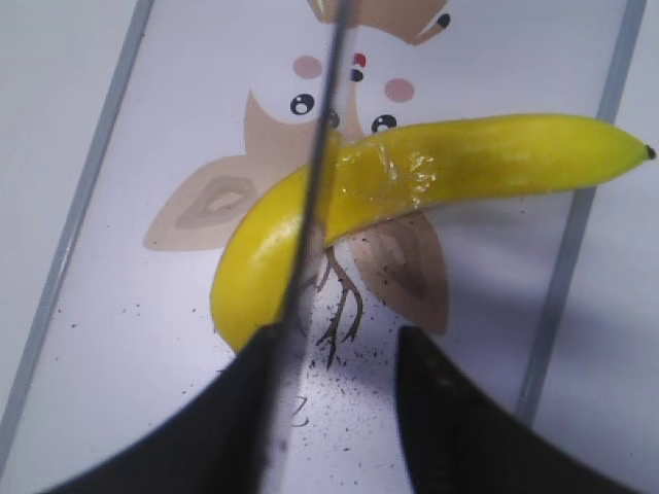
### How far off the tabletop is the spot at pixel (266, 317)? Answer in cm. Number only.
2.5

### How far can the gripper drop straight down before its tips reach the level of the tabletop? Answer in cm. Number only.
10.1

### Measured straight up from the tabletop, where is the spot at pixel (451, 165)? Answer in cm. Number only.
3.3

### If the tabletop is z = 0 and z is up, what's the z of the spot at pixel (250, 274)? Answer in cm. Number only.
3.1

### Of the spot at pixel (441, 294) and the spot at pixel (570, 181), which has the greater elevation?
spot at pixel (570, 181)

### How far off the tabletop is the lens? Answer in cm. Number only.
22.3

